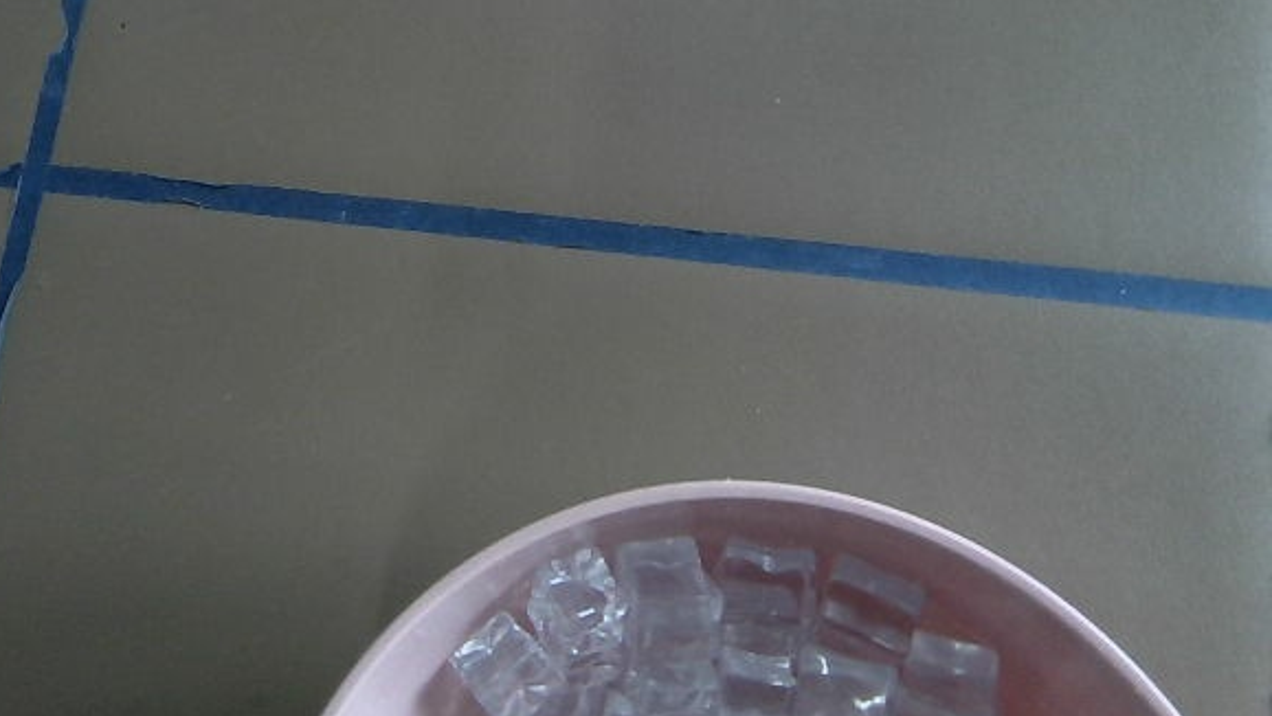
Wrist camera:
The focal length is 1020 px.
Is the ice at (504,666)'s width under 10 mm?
no
